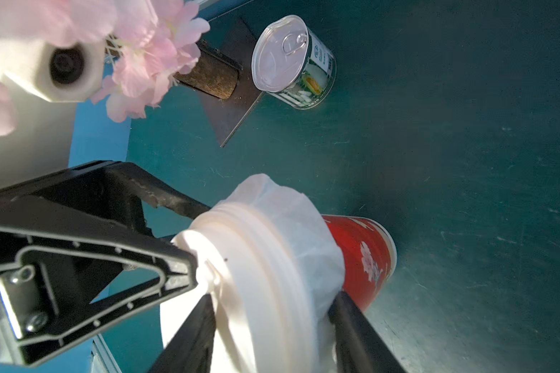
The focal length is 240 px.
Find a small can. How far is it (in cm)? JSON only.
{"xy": [294, 63], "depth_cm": 24.4}
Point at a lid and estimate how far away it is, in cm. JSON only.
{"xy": [282, 45], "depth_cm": 25.6}
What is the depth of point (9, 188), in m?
0.117
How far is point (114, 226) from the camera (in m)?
0.111
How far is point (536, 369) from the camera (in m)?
0.163
